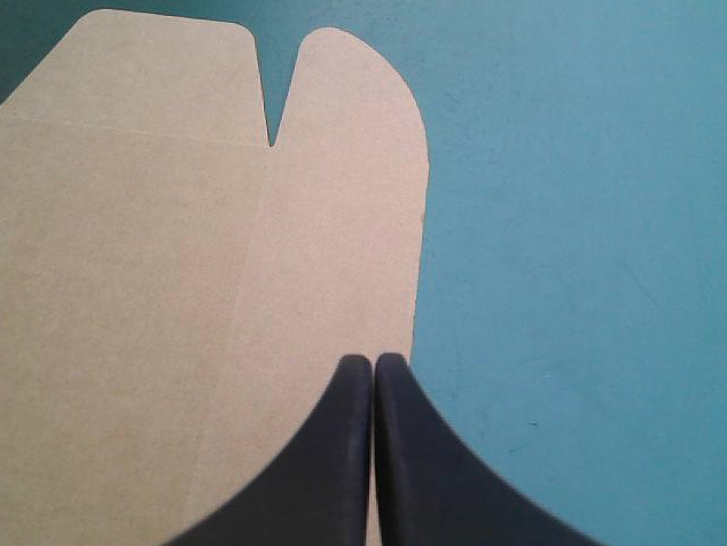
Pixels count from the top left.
Query: What's the distance from my viewpoint to the surface at 147,160?
Result: 35.0 centimetres
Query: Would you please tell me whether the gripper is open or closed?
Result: Closed
Query: Can you tell if the box located at 346,181 is more than 52 centimetres away from the camera? True or false?
Result: False
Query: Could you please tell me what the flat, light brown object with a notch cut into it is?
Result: A piece of cardboard
Query: Compute the depth of the surface at 698,498 in camera coordinates.
Result: 29.3 centimetres
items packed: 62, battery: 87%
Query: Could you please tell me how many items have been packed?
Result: 62 items
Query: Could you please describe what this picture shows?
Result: A flat piece of brown cardboard with a notch and rounded corner lies on a blue-green surface, with dark gripper fingers at the bottom edge.
